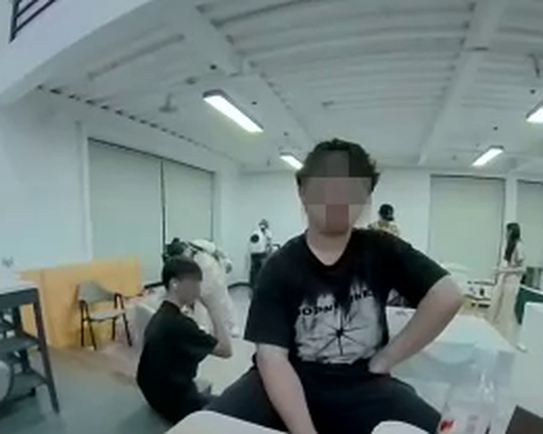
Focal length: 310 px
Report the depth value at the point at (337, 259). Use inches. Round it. 35 inches
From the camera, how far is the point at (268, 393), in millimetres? 763 millimetres
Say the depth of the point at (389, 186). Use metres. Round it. 5.59 metres
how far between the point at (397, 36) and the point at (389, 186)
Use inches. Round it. 131 inches
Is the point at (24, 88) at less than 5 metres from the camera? yes
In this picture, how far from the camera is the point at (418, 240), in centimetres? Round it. 531 centimetres
